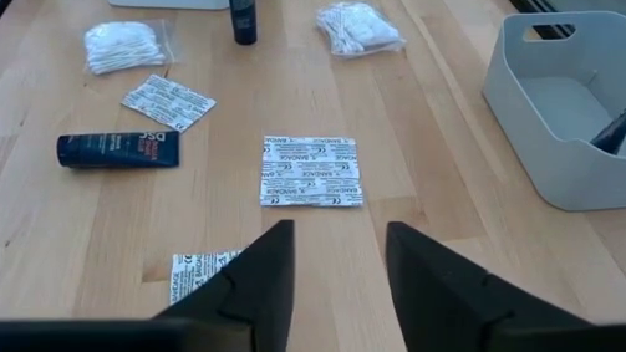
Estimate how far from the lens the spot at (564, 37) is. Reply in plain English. Roughly 17.8 inches from the viewpoint.
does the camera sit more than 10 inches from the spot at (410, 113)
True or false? true
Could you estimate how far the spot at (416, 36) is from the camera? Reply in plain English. About 20.6 inches from the camera.
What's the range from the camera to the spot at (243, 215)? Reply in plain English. Estimated at 13.6 inches.
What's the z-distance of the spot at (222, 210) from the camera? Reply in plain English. About 13.7 inches.
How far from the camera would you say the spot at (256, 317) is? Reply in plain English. Close to 2.4 inches.
